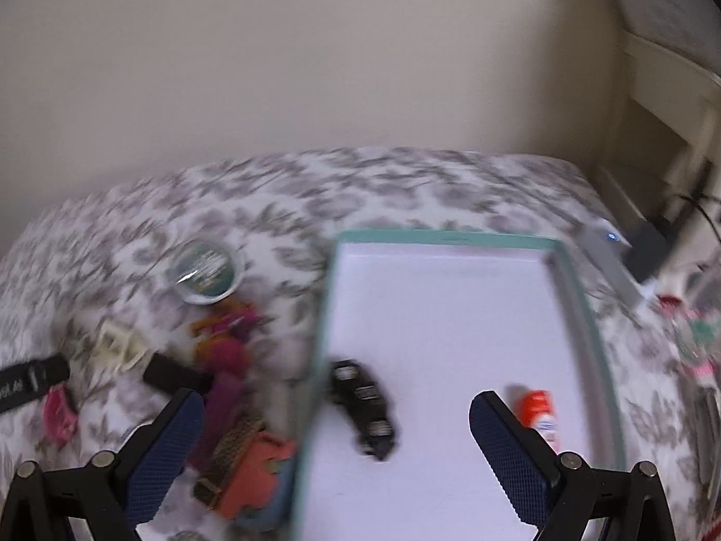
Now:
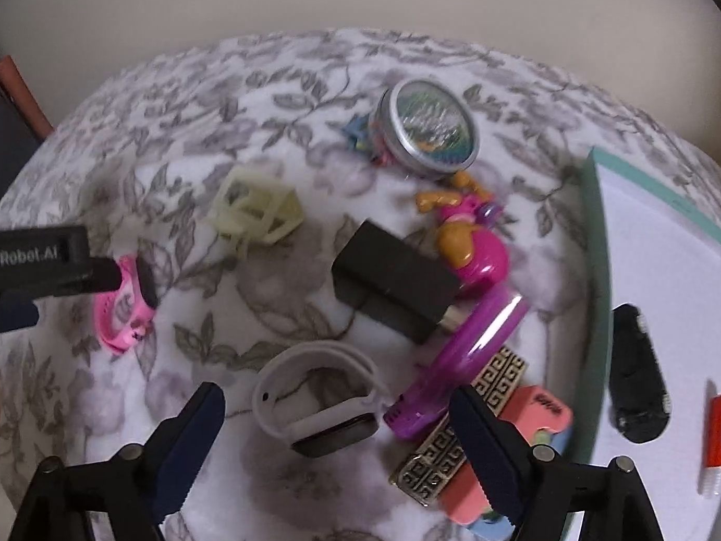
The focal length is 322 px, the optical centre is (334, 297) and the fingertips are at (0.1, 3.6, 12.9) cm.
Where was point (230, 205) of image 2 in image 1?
[108, 347]
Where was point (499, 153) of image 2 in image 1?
[272, 265]
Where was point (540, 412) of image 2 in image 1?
[266, 448]
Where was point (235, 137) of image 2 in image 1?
[112, 292]
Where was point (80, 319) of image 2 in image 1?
[36, 427]
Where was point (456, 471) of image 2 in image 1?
[222, 485]
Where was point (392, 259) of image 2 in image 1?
[168, 371]
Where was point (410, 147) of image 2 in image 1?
[189, 292]
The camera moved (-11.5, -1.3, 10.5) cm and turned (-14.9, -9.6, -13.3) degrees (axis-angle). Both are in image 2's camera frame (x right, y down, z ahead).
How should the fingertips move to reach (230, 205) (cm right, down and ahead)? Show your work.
Same point in image 1: (108, 347)
Lens distortion: too large to triangulate
Depth ≈ 18.3 cm
Right of the camera ≈ -6.3 cm
Down from the camera ≈ -5.6 cm
From the fingertips = (right, down, depth) - fingertips = (-6.3, -5.6, 18.3) - (0.1, 3.6, 12.9) = (-6.4, -9.2, 5.4) cm
Between the fingers? no
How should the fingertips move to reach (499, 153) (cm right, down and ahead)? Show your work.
Same point in image 1: (272, 265)
Lens distortion: too large to triangulate
Depth ≈ 20.1 cm
Right of the camera ≈ 12.4 cm
Down from the camera ≈ -10.8 cm
From the fingertips = (right, down, depth) - fingertips = (12.4, -10.8, 20.1) - (0.1, 3.6, 12.9) = (12.3, -14.4, 7.2) cm
Between the fingers? no
